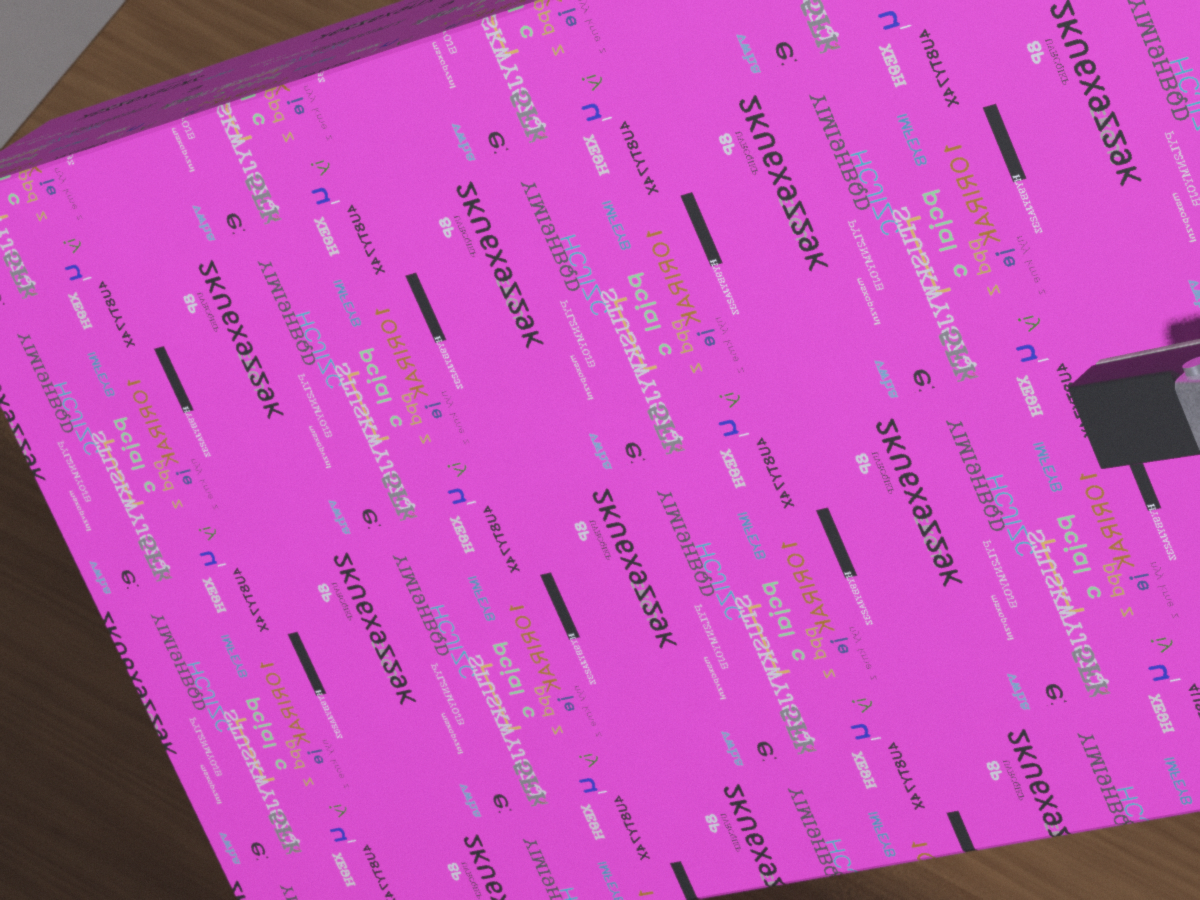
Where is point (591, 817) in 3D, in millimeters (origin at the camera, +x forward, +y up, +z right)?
(872, -75, -2)

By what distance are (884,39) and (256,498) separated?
0.612 feet

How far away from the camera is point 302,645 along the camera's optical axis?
0.889 metres

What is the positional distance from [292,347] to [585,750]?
101 mm

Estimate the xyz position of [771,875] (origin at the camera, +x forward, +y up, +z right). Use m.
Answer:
(0.857, -0.086, 0.034)

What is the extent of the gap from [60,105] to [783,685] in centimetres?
45.6

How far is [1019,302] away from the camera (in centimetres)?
77.4

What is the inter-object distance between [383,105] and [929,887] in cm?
35.4

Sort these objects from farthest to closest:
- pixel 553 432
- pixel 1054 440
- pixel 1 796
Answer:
pixel 1 796 > pixel 553 432 > pixel 1054 440

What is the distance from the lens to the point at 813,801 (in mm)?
844

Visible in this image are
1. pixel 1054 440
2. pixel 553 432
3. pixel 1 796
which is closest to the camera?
pixel 1054 440

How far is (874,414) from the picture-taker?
798 mm

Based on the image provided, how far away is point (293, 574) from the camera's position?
88.2 cm

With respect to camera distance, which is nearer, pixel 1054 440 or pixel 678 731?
pixel 1054 440

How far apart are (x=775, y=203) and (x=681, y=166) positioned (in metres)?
0.020

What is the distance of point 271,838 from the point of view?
3.006 ft

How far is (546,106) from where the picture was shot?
0.803 metres

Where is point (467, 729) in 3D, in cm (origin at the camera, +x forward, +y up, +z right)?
(87.8, -5.8, -2.7)

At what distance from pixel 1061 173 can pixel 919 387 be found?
0.180 ft

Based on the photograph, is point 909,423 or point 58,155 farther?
point 58,155

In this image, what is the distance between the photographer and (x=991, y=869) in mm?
1101

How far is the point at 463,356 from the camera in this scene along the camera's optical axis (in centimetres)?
83.7
